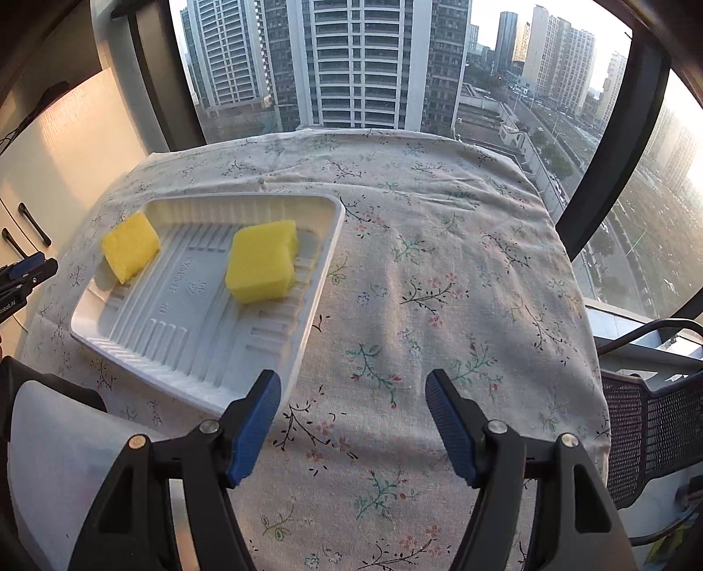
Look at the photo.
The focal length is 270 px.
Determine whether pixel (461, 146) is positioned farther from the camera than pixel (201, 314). Yes.
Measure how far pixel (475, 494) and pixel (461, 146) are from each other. 16.4 inches.
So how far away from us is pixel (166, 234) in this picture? 10.2 inches.
